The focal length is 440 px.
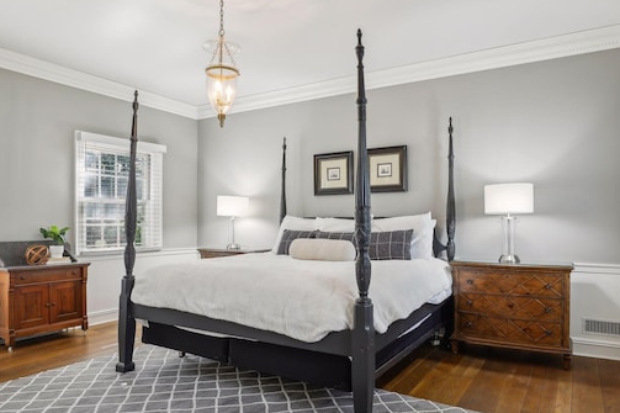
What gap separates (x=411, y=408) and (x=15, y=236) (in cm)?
394

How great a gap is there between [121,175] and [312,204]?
229cm

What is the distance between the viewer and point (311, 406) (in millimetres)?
2612

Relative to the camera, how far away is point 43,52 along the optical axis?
13.8 feet

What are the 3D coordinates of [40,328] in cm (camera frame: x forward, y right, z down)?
(405, -252, 114)

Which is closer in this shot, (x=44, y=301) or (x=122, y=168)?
(x=44, y=301)

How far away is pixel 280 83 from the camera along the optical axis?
5.09 meters

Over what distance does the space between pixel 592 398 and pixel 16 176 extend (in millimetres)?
5124

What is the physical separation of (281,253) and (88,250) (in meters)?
2.20

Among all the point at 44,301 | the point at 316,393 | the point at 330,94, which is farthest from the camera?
the point at 330,94

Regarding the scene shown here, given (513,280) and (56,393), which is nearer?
(56,393)

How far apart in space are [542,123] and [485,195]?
83cm

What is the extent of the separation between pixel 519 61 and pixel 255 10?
2.43 m

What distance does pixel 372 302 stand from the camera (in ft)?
7.88

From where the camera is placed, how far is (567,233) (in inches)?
149

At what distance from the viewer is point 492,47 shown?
4.08 metres

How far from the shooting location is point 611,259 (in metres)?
3.62

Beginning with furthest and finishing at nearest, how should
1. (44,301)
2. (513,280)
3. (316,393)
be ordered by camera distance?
(44,301), (513,280), (316,393)

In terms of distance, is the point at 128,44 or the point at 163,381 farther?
the point at 128,44

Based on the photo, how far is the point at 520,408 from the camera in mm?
2598

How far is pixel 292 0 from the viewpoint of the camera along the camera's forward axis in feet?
10.5

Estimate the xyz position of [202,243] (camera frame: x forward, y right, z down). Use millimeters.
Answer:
(6086, -1493, 520)

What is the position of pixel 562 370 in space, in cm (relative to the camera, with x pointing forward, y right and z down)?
(330, 195, 126)
